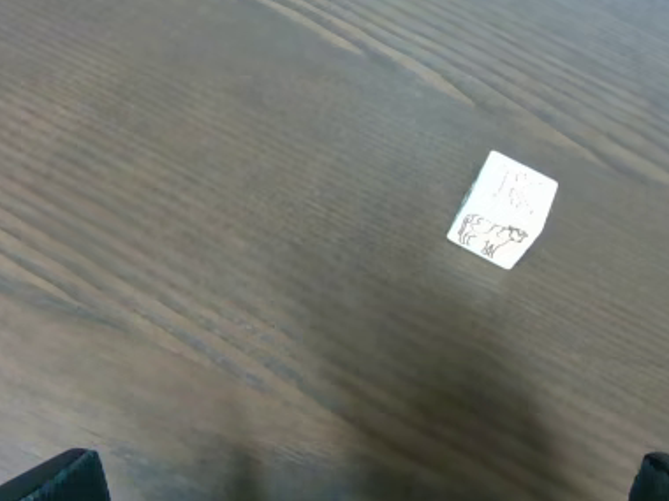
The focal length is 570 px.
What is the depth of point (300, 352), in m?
0.202
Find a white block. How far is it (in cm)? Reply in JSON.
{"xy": [506, 208], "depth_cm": 21.8}
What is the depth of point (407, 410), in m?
0.200
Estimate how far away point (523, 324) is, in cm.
22.9
